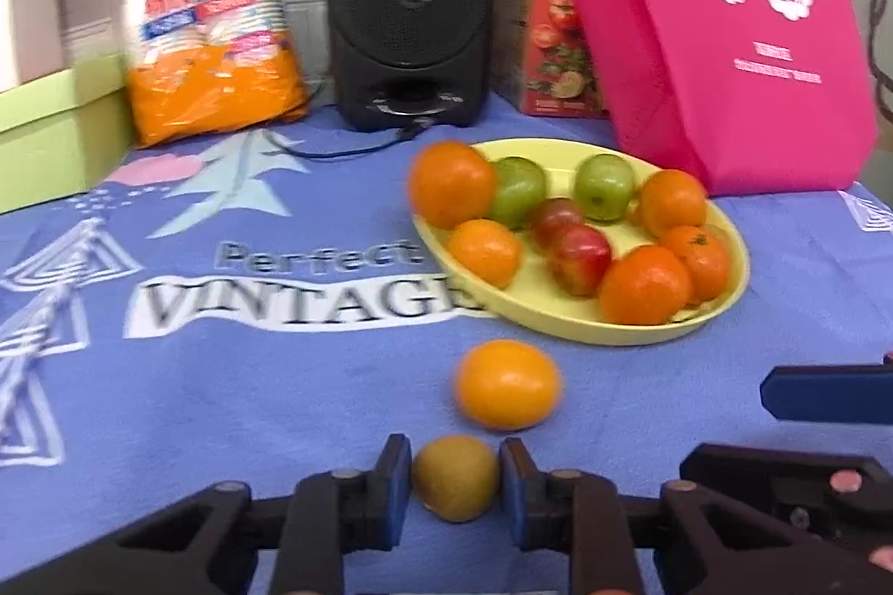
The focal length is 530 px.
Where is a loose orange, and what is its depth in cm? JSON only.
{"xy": [506, 384], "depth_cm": 17.5}
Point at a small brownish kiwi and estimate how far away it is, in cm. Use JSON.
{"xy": [457, 477], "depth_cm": 14.2}
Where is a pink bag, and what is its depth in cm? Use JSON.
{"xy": [720, 17], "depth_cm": 31.5}
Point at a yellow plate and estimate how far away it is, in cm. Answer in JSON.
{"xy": [556, 318], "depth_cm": 21.5}
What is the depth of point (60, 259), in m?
0.249
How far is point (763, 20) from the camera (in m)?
0.334
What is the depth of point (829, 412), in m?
0.137
